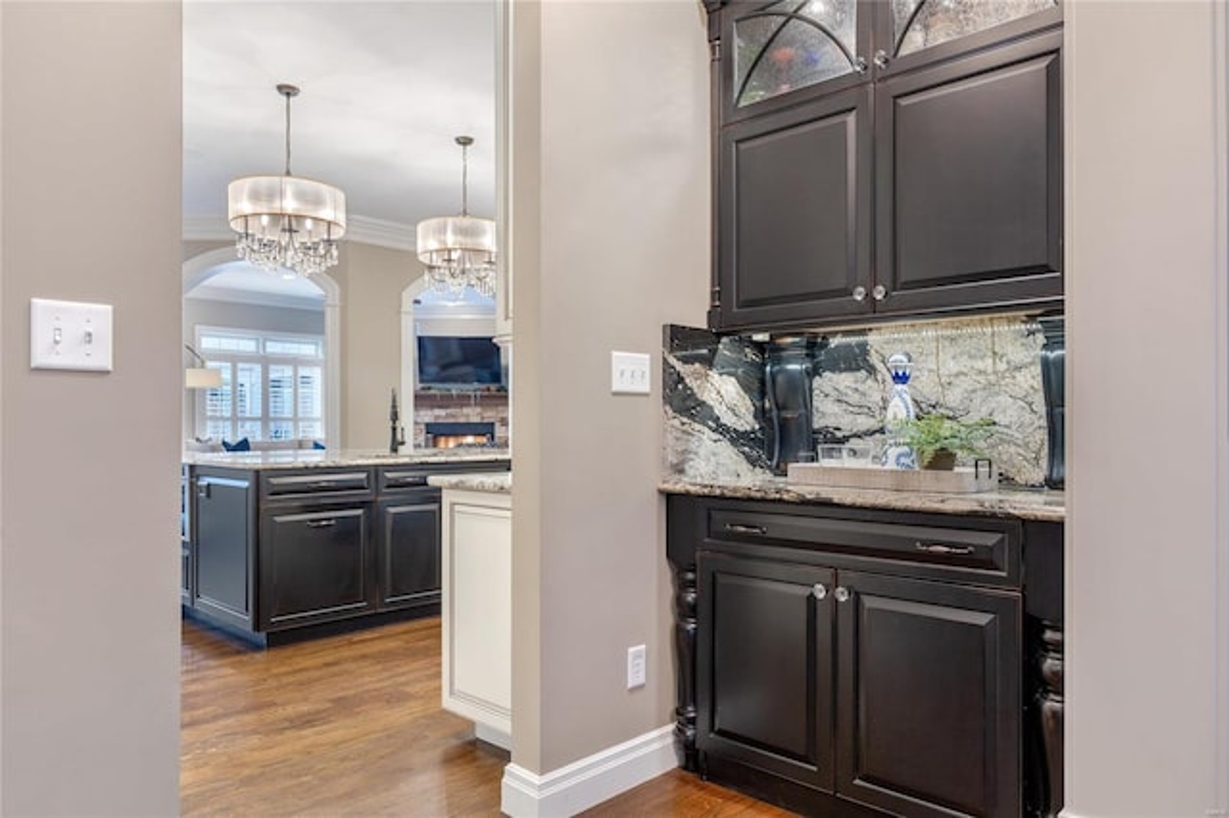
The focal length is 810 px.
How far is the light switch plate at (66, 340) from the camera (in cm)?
129.7
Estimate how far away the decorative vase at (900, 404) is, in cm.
232.9
